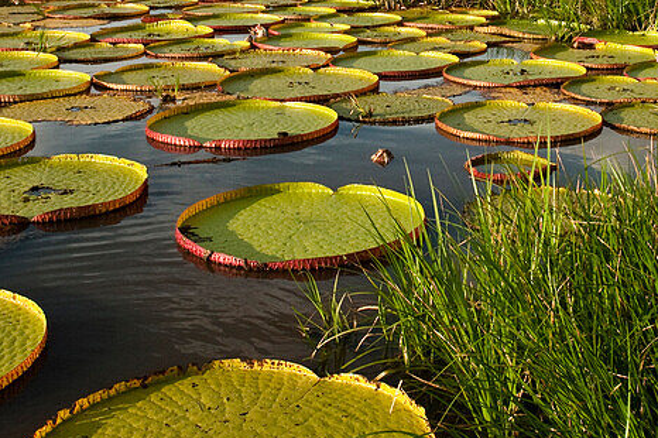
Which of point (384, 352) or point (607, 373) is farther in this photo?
point (384, 352)

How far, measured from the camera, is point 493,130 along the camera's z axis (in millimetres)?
3603

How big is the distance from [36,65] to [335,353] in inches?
135

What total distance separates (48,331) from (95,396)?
0.48 m

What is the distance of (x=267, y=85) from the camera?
451cm

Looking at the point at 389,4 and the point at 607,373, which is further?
the point at 389,4

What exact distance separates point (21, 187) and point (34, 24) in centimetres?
362

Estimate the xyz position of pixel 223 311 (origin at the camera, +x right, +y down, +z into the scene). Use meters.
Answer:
(-0.27, 0.23, 2.40)

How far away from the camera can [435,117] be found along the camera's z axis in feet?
12.7

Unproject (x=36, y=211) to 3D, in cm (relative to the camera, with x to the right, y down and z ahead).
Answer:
(-93, -4, 299)

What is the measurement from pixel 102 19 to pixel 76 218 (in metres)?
4.02

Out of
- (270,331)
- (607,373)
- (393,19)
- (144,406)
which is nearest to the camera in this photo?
(607,373)

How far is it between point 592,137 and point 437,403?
190 centimetres

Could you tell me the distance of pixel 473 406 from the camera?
5.52 feet

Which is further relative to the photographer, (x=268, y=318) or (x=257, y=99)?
(x=257, y=99)

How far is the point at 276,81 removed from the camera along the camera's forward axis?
458 centimetres

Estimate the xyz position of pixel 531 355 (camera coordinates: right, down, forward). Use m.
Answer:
(0.37, 0.24, 1.58)

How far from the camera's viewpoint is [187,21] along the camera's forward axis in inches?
247

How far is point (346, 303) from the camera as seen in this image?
2.39 meters

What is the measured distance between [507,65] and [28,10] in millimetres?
4263

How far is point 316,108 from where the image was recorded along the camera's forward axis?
3.97m

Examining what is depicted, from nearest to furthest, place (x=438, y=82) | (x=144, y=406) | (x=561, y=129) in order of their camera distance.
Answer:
(x=144, y=406)
(x=561, y=129)
(x=438, y=82)

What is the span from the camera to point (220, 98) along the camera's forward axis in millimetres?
4264
